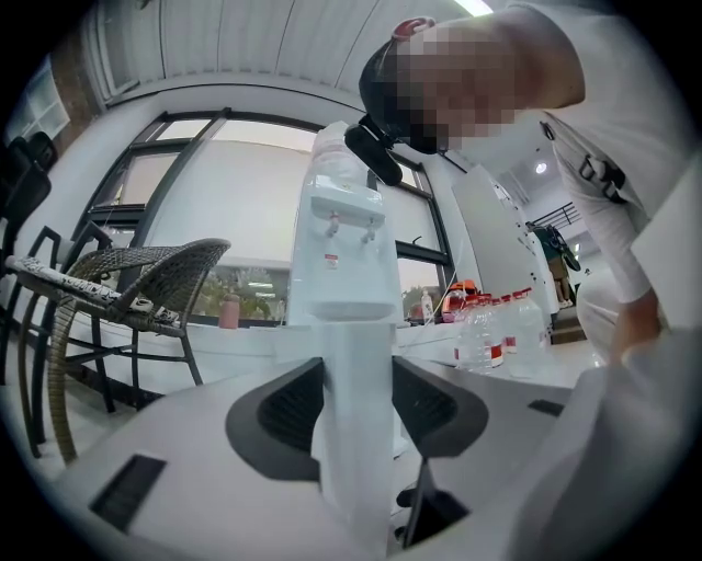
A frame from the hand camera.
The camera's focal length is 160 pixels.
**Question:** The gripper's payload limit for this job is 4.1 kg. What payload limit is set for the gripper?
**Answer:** 4.1 kg

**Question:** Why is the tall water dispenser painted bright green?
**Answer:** It isn't green; it's white.

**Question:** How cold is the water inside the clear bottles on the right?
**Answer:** The photo can't show the temperature of that water.

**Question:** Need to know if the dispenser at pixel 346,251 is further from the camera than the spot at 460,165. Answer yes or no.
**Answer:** no

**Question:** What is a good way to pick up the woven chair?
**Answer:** Grip its frame firmly and keep it level.

